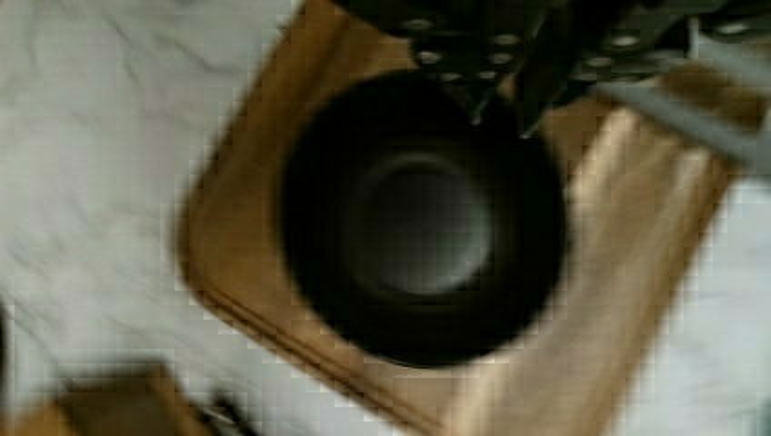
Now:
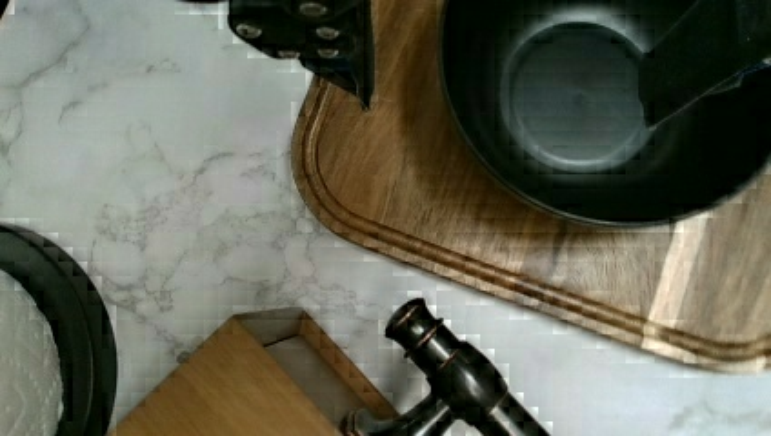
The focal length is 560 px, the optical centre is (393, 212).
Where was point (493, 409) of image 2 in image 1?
out of view
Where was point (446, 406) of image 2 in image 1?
out of view
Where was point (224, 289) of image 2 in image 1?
[108, 328]
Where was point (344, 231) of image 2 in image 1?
[211, 304]
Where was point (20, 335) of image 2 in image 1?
out of view
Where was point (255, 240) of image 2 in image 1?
[142, 292]
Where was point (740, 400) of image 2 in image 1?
out of view
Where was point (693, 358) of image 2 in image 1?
out of view
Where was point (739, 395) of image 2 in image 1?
out of view
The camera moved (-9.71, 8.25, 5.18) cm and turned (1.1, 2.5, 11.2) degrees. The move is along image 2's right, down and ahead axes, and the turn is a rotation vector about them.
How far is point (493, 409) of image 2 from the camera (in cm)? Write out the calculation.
Match in image 1: out of view, so can't triangulate
Depth by eye: about 23.9 cm
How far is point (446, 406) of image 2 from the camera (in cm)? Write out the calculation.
Match in image 1: out of view, so can't triangulate
Depth by eye: about 24.1 cm
